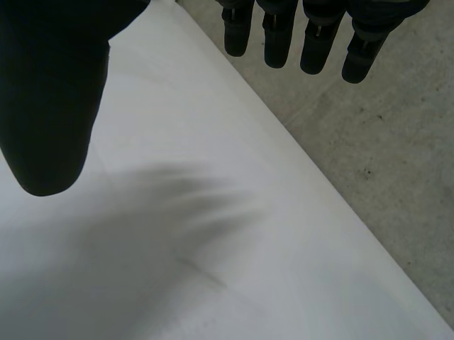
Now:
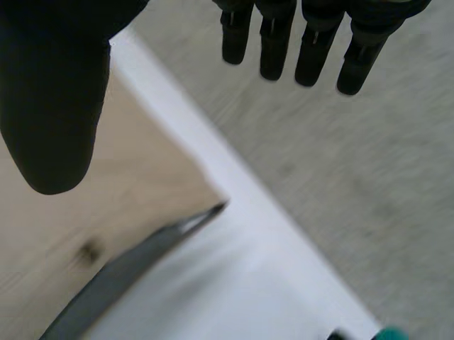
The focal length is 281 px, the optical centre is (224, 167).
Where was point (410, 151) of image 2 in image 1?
out of view
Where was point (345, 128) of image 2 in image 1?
[438, 135]
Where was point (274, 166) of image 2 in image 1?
[352, 170]
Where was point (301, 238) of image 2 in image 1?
[379, 246]
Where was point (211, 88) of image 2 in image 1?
[287, 90]
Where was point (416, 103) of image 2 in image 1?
out of view
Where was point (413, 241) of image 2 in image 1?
out of view
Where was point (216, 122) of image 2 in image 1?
[290, 123]
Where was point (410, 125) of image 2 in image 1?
out of view
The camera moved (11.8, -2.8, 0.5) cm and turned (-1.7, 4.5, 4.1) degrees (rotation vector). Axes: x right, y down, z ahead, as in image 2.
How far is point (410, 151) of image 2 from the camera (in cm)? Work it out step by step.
Match in image 1: out of view, so can't triangulate
Depth by eye ≈ 49.6 cm
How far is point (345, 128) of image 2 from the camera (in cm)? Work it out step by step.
Match in image 1: (438, 135)
Lens distortion: small
Without the rotation = (438, 135) rotated by (1.7, -4.5, -4.1) degrees = (403, 115)
Parallax in x = 403 - 345 = 58 px
Pixels from centre = 403 - 224 = 179 px
Depth = (focal length · move right - pixels from centre · move ahead) / parallax = (281 · 11.8 - 179 · 0.5) / 58 = (3315.8 - 89.5) / 58 = 3226.3 / 58 = 55.6 cm
